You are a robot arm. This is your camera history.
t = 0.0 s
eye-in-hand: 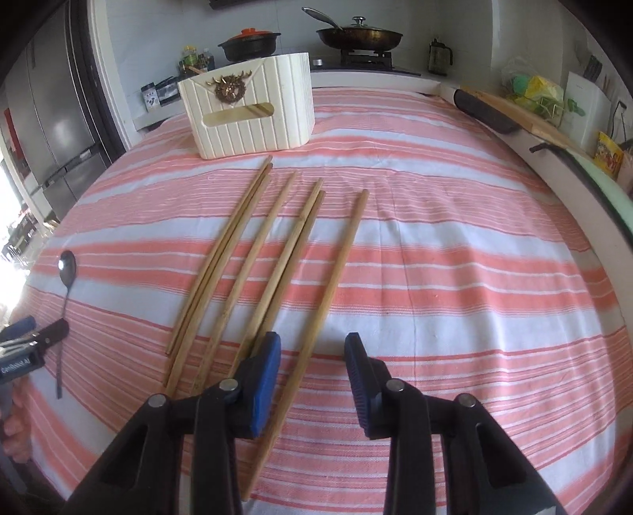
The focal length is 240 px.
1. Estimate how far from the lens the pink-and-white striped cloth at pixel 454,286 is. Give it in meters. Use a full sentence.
The pink-and-white striped cloth at pixel 454,286 is at a depth of 0.140 m.
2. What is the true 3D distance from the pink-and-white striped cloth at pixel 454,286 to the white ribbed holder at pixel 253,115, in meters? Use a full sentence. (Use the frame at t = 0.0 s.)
In the real scene, the pink-and-white striped cloth at pixel 454,286 and the white ribbed holder at pixel 253,115 are separated by 0.274 m, point to point.
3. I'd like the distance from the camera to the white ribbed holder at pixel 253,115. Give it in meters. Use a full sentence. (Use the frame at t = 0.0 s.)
Seen from the camera, the white ribbed holder at pixel 253,115 lies at a depth of 0.239 m.
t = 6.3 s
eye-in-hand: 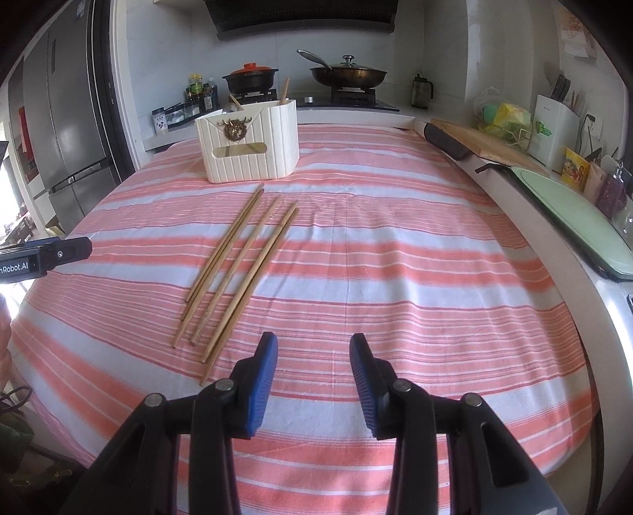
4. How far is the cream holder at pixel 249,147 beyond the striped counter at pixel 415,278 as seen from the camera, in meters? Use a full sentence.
The depth gap between the striped counter at pixel 415,278 and the farther cream holder at pixel 249,147 is 0.126 m.
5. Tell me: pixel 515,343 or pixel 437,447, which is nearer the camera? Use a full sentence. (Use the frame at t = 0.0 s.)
In the comparison between pixel 515,343 and pixel 437,447, the closer to the camera is pixel 437,447.
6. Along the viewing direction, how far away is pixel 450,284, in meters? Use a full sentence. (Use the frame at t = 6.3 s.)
The estimated depth of pixel 450,284 from the camera is 0.209 m.
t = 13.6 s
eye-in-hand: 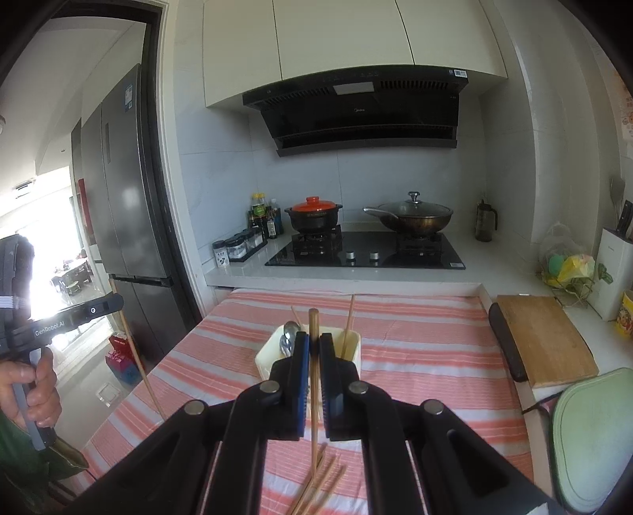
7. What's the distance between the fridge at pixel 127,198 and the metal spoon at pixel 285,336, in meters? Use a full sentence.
The segment joining the fridge at pixel 127,198 and the metal spoon at pixel 285,336 has a length of 1.025 m.
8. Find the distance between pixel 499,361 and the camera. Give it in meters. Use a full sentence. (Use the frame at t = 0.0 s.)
The scene depth at pixel 499,361 is 0.103 m.
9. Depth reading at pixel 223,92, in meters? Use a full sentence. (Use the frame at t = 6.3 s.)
From where the picture was taken, pixel 223,92 is about 1.015 m away.
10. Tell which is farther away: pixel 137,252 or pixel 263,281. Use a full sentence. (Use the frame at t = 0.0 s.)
From the camera's viewpoint, the farther of pixel 137,252 and pixel 263,281 is pixel 137,252.
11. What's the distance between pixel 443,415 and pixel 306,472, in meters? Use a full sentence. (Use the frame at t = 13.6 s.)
The distance from pixel 443,415 to pixel 306,472 is 0.359 m.
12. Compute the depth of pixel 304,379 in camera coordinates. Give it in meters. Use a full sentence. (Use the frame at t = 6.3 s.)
The distance between the lens and pixel 304,379 is 0.155 m.
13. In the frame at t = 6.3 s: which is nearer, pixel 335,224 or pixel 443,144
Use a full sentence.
Measured from the camera, the closer of pixel 335,224 and pixel 443,144 is pixel 335,224.
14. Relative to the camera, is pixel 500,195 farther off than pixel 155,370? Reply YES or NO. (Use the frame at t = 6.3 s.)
YES
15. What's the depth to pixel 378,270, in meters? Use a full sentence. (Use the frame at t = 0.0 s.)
The z-distance from the camera to pixel 378,270 is 0.155 m.
